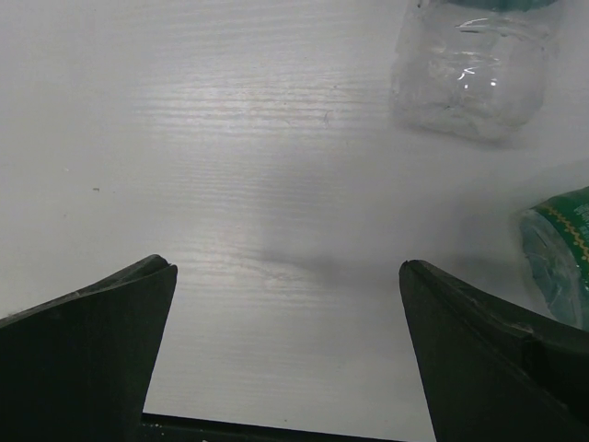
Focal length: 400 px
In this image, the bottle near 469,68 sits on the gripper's right.
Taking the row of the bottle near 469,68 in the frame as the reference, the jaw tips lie below it.
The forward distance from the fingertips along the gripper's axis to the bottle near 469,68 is 4.1 inches.
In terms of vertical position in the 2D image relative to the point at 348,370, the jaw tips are further up.
